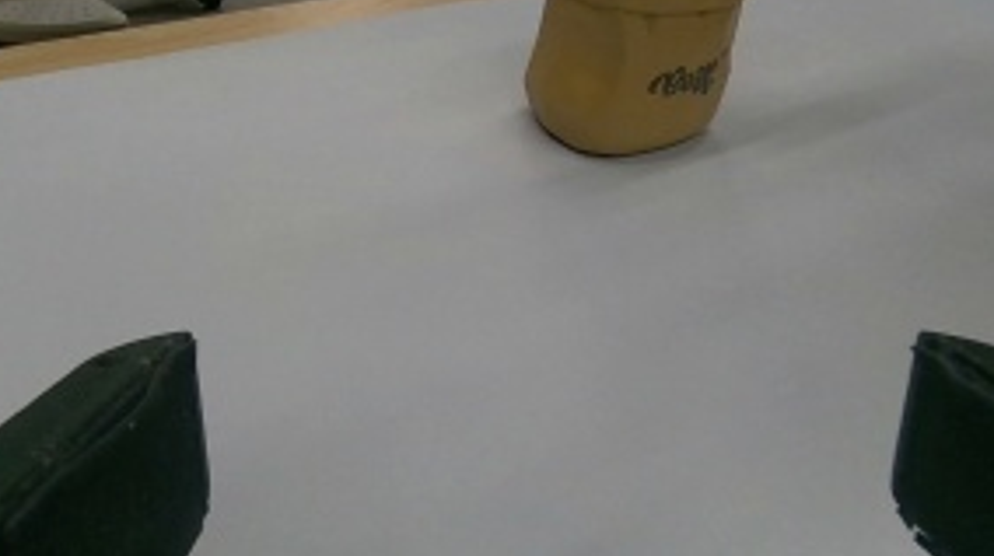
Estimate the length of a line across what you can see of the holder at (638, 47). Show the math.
Actual span ≈ 7.7 cm
Edge pixels: (542, 12), (730, 54)
Apparent span = √((730 - 542)² + (54 - 12)²) = 193 px
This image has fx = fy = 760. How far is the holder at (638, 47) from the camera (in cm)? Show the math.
Distance = focal length × actual span / apparent span = 760 × 7.7 / 193 = 30.3 cm
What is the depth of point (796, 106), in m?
0.360
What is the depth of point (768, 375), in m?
0.224
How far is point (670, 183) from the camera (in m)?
0.303
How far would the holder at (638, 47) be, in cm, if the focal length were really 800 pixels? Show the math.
Distance = focal length × actual span / apparent span = 800 × 7.7 / 193 = 31.9 cm
